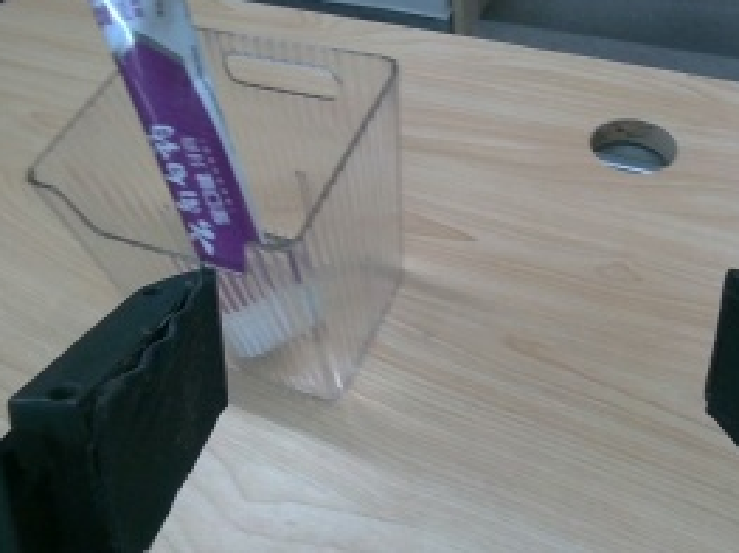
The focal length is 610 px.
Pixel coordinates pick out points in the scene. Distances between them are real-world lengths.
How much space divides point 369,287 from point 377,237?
23mm

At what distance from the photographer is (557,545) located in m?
0.218

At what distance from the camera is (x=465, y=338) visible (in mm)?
279

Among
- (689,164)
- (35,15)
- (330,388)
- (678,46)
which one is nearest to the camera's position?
(330,388)

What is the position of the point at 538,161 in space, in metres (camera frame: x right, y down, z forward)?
(0.098, -0.067, 0.348)

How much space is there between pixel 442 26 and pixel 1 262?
1297 mm

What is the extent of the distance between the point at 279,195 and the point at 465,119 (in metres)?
0.139

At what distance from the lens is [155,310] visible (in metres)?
0.084

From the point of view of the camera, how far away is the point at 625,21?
1.452 metres

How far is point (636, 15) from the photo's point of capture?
4.805 ft

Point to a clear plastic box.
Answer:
(363, 245)

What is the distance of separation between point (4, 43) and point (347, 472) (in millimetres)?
468

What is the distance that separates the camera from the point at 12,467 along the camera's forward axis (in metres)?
0.066

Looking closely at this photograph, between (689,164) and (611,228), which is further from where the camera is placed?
(689,164)

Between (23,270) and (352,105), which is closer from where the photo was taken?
(352,105)

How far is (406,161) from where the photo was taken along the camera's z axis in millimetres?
361

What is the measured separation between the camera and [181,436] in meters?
0.084

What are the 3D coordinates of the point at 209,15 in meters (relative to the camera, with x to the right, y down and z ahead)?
(-0.129, -0.212, 0.499)
